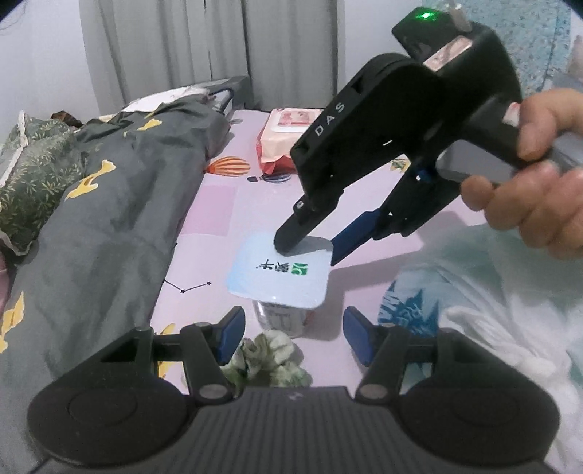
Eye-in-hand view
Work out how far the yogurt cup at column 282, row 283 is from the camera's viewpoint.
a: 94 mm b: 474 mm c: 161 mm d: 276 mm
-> c: 161 mm
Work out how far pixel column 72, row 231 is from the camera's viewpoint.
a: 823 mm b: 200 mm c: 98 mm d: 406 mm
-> b: 200 mm
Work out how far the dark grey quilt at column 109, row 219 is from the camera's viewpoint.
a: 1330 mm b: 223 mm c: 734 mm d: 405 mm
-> b: 223 mm
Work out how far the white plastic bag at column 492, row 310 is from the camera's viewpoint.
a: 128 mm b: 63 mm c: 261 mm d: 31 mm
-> a: 128 mm
